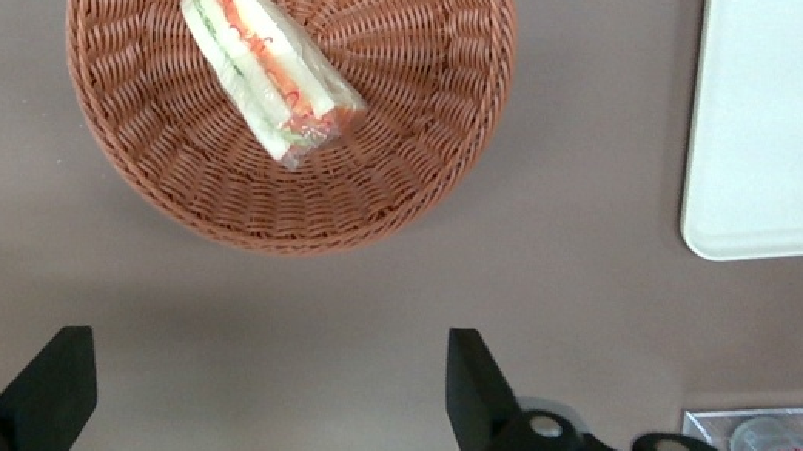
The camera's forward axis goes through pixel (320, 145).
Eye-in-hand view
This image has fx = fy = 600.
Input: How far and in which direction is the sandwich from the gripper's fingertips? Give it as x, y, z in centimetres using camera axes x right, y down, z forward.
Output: (-1.6, -10.0, 18.1)
